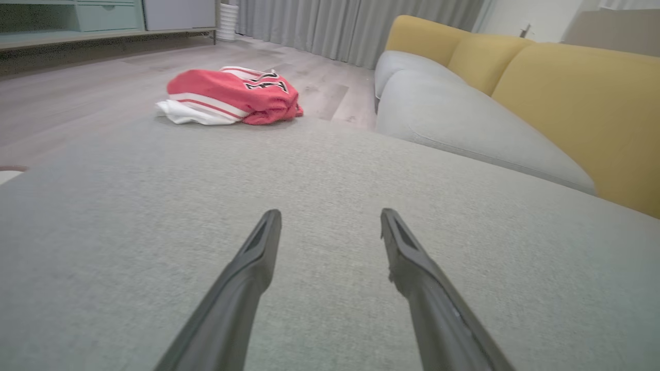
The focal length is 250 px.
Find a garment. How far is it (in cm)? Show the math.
Location: (234, 94)
Edge pixels: (169, 95), (298, 95)
Size in the image = 298 − 169 = 129 px
Real size ≈ 19.0 cm
Depth = focal length × real size ÷ size in the image = 250 × 19.0 ÷ 129 = 36.8 cm
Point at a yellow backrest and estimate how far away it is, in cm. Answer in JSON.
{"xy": [580, 90], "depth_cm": 84.5}
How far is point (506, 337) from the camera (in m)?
0.18
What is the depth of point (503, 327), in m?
0.18
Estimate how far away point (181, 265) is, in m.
0.18
